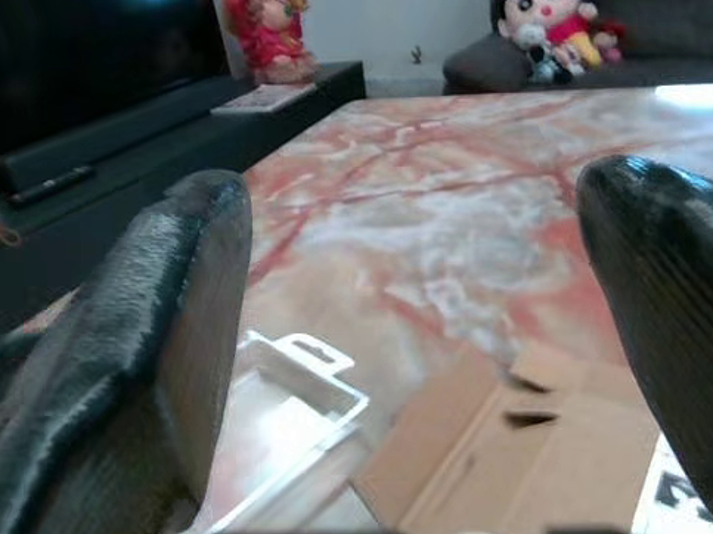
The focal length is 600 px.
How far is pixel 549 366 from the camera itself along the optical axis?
309 mm

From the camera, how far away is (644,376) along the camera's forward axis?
0.083 meters

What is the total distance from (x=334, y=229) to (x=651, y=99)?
448 millimetres

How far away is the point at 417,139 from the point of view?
70.0cm

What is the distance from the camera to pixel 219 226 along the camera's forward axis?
77 millimetres

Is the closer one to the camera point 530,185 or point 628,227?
point 628,227

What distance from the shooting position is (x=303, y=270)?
0.453m

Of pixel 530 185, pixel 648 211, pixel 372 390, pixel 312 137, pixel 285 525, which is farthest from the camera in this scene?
pixel 312 137

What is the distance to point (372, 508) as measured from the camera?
0.244 m

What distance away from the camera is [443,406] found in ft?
0.947

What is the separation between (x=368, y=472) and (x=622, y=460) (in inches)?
4.05

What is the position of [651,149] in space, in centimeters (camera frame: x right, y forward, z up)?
(28.0, 56.6, 11.2)

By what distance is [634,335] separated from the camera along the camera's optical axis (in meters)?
0.084

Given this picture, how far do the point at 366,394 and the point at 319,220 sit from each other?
239mm

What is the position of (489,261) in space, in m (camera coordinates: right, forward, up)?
(0.093, 0.423, 0.004)

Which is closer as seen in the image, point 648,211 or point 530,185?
point 648,211

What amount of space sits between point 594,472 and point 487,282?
17.2cm
